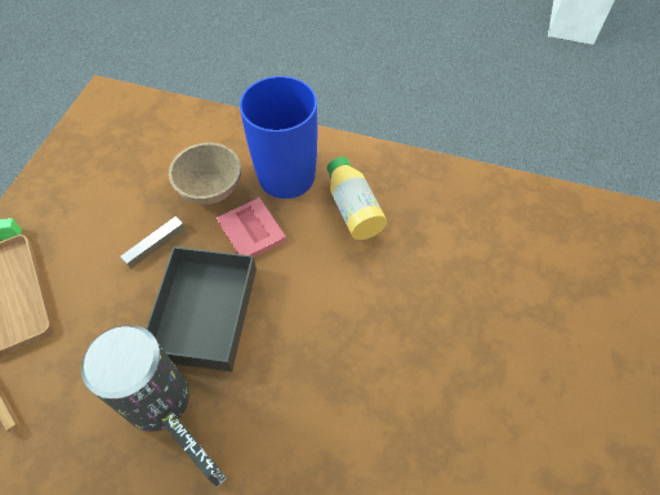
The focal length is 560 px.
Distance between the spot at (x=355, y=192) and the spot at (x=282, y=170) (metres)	0.09 meters
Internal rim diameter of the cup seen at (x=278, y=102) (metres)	0.08 meters
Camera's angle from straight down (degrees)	31 degrees
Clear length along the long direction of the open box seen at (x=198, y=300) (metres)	0.12 meters
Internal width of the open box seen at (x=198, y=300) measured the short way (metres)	0.09 meters
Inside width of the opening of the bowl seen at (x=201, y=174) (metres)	0.08 meters
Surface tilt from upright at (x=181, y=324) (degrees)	90 degrees
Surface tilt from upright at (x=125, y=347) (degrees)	90 degrees
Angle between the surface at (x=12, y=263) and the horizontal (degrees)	0 degrees
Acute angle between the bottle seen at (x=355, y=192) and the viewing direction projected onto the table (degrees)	20 degrees
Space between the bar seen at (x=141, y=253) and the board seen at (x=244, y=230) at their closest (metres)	0.04 meters
